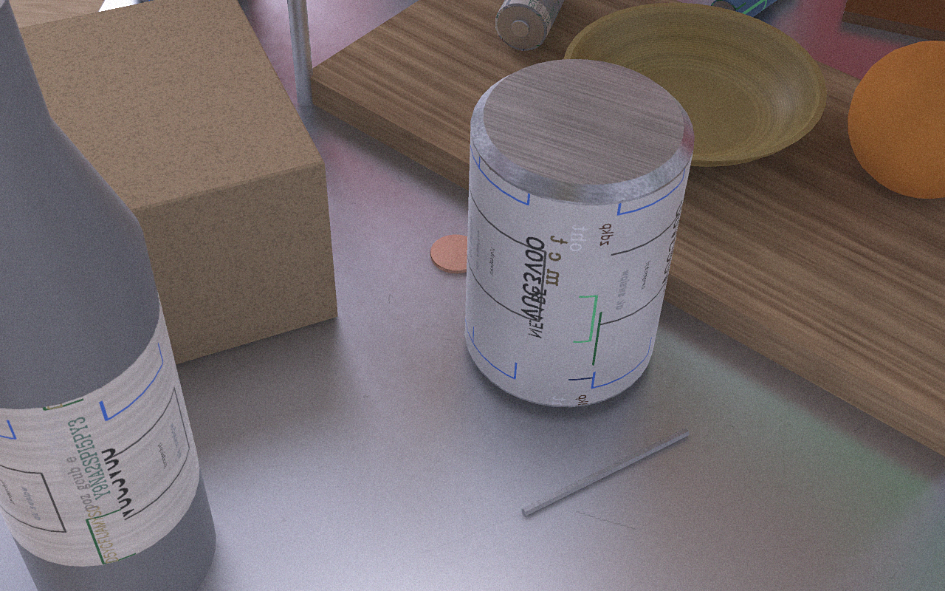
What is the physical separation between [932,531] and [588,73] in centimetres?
19.9

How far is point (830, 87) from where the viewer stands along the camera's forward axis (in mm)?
566

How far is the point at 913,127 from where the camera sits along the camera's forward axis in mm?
473

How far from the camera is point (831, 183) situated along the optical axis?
51.8 centimetres

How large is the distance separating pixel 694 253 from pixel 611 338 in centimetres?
8.4

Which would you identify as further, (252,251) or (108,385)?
(252,251)

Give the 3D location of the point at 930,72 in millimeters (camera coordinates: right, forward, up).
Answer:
(182, 474, 88)

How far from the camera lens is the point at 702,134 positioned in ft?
1.749

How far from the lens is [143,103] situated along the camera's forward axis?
439mm

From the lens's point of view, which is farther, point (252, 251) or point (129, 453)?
point (252, 251)

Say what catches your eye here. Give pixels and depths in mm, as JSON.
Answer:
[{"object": "bowl", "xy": [715, 74], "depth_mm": 563}, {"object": "coin", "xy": [450, 253], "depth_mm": 502}]

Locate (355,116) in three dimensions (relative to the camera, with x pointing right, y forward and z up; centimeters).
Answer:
(-5.4, 55.6, 8.3)

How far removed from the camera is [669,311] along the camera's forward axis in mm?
485

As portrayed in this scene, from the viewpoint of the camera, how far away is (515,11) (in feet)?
1.855

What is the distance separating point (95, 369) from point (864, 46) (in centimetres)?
45.8

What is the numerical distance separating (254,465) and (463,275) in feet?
0.400

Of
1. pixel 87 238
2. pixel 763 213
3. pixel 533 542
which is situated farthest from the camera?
pixel 763 213

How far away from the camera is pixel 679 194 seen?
392 mm
